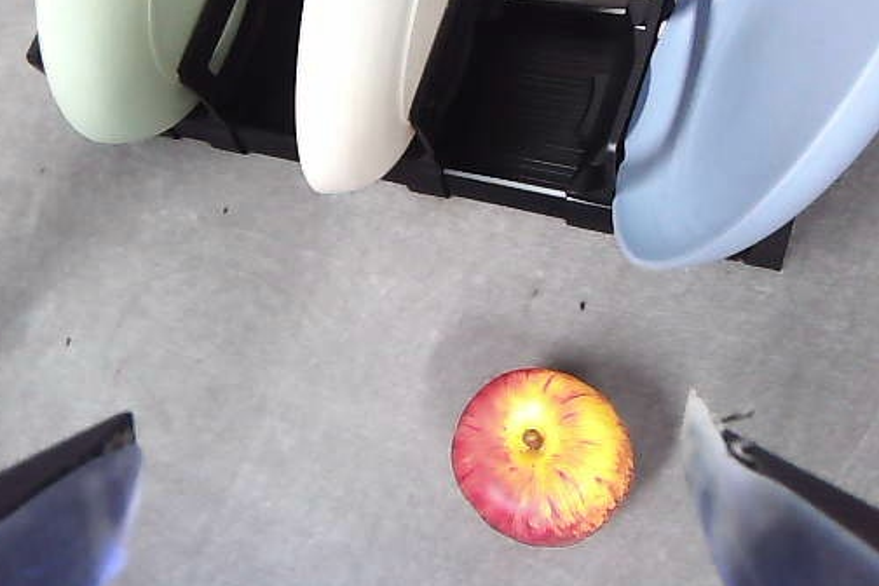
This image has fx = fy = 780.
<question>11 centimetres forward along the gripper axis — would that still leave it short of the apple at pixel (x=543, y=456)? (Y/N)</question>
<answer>Y</answer>
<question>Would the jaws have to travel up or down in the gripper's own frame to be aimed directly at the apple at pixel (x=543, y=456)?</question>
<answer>down</answer>
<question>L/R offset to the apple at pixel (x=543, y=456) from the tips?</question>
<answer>4.9 centimetres right</answer>
